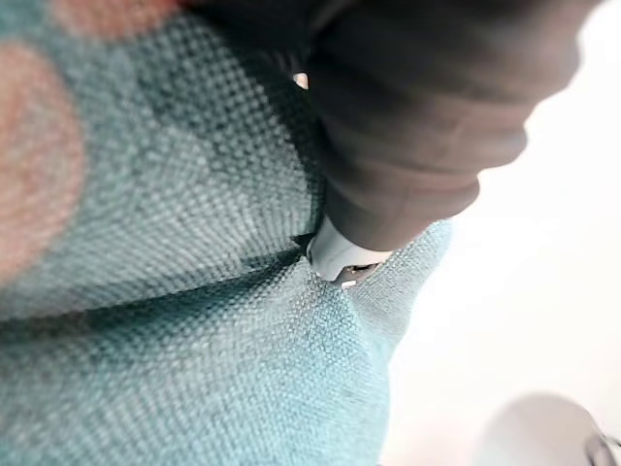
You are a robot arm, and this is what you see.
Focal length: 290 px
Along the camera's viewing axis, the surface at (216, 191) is 7.1 centimeters out.
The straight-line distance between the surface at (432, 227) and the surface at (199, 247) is 8.9 centimeters.
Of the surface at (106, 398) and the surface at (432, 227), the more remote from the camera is the surface at (432, 227).
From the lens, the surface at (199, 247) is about 7.5 centimeters away.
